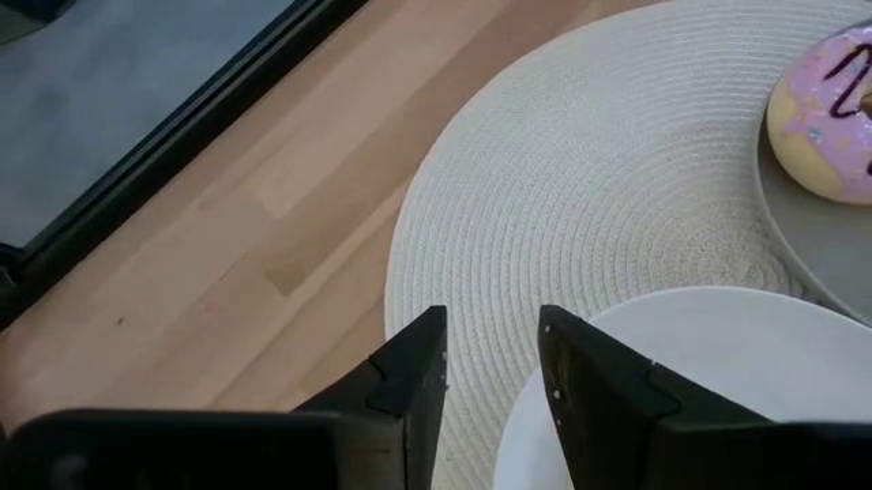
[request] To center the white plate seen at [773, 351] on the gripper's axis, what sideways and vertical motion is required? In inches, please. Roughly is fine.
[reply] right: 6 in / down: 2 in
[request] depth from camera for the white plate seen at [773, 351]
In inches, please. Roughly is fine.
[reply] 8 in
